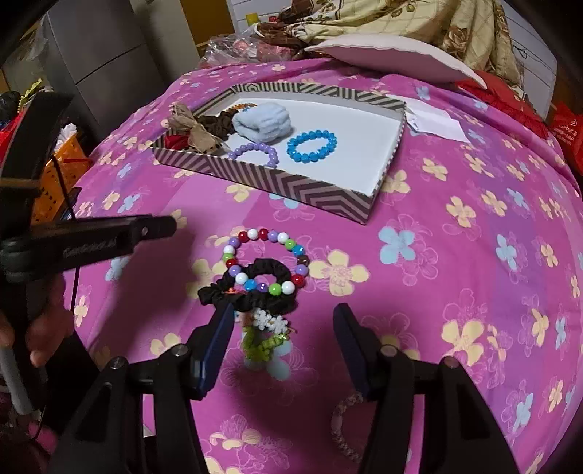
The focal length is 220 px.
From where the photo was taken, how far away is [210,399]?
0.132 meters

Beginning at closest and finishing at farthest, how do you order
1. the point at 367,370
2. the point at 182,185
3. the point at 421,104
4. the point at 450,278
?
the point at 367,370 < the point at 450,278 < the point at 182,185 < the point at 421,104

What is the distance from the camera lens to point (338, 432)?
10.5cm

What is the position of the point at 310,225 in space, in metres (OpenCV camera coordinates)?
(0.026, -0.022, 0.196)

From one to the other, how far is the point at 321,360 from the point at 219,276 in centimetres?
10.7

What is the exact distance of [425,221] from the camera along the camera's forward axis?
0.177m

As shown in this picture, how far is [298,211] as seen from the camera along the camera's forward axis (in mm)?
206

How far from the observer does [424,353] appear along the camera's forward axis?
12.4 centimetres

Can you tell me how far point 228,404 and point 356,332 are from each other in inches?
4.37

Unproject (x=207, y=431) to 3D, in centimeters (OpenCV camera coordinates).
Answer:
(-5.5, 13.6, 11.8)

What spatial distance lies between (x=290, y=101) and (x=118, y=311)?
410 millimetres

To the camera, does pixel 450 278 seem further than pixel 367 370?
Yes

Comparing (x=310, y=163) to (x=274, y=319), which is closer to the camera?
(x=274, y=319)

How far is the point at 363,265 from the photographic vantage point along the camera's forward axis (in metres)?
0.168

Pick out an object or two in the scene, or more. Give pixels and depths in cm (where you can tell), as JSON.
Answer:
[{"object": "multicolour bead bracelet", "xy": [267, 260]}, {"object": "black scrunchie", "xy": [256, 301], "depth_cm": 14.6}, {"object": "pink cloth", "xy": [456, 255], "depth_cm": 15.4}, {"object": "striped tray", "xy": [277, 179], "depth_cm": 19.5}]

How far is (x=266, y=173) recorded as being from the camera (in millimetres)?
194

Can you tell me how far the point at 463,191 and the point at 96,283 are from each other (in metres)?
0.457

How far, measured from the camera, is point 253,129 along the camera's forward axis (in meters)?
0.266
